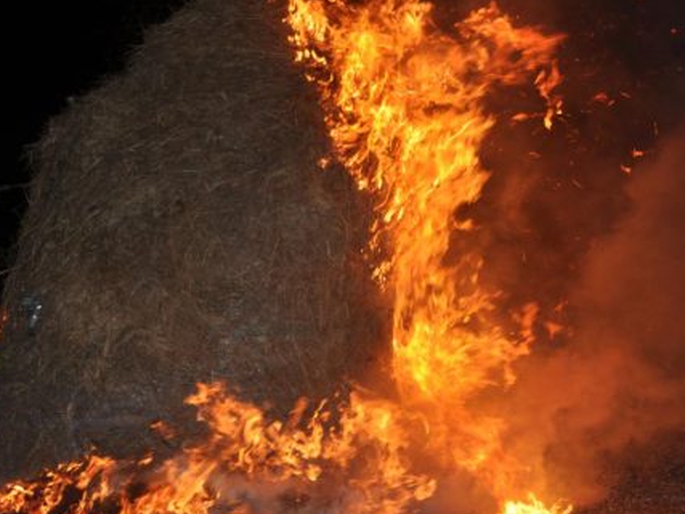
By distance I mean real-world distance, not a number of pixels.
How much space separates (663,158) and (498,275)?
1511mm

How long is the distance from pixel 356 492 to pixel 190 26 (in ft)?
8.50

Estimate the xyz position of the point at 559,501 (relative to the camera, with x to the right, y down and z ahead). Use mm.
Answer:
(994, 1127, 4652)

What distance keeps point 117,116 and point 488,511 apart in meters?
2.66

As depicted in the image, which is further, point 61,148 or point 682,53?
point 682,53

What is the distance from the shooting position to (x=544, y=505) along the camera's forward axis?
4.56 metres

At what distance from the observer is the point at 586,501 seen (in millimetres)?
4768

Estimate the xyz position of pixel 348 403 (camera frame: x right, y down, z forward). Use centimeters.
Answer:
(3, 69, 469)

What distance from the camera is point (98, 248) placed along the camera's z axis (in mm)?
4823

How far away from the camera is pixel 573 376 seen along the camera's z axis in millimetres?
6080

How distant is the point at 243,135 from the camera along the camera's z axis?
4936mm

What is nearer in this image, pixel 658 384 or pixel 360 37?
pixel 360 37

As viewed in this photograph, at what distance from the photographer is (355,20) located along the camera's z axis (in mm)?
5114

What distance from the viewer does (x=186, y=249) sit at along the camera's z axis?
4762 millimetres

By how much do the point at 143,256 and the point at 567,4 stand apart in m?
3.18

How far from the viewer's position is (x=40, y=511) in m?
4.40

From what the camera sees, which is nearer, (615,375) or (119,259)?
(119,259)

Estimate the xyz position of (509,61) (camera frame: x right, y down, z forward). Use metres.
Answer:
(0.90, -1.05, 5.43)

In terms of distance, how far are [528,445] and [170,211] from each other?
84.0 inches

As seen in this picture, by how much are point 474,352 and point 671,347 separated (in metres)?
1.73

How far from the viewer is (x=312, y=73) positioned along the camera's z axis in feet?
16.8
